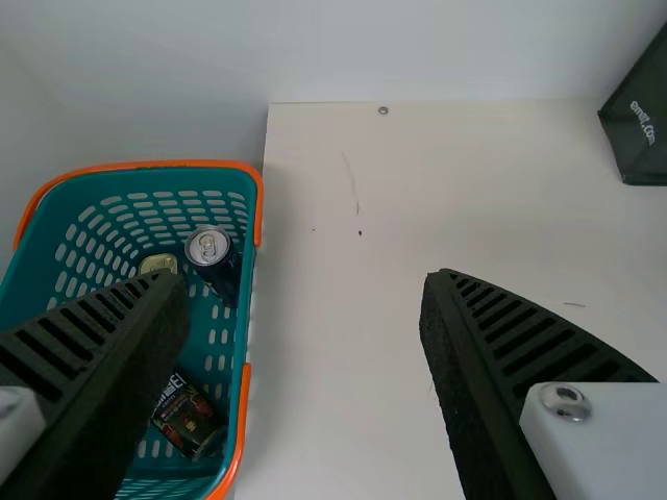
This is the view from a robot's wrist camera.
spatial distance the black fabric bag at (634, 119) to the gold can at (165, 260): 660 millimeters
